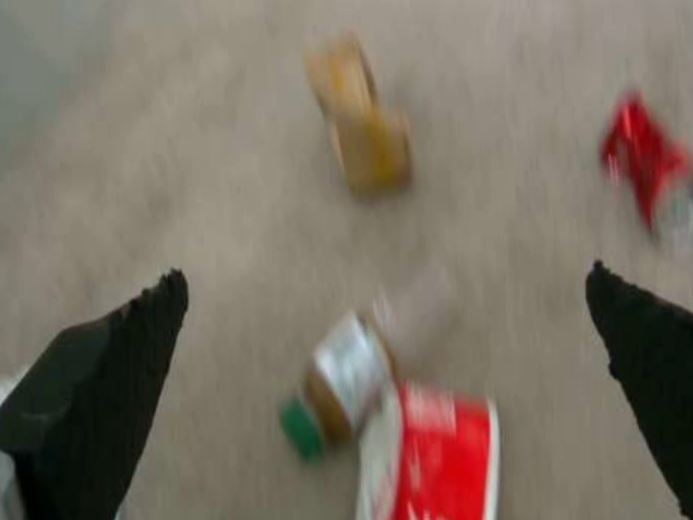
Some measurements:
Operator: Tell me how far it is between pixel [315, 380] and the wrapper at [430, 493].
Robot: About 10.6 centimeters
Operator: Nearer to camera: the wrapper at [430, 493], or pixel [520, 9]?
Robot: The wrapper at [430, 493]
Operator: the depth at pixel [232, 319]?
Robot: About 49.4 centimeters
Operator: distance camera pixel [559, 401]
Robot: About 37.4 centimeters
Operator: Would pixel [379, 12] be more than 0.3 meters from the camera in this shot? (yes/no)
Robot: Yes
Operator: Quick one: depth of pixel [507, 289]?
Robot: About 44.2 centimeters
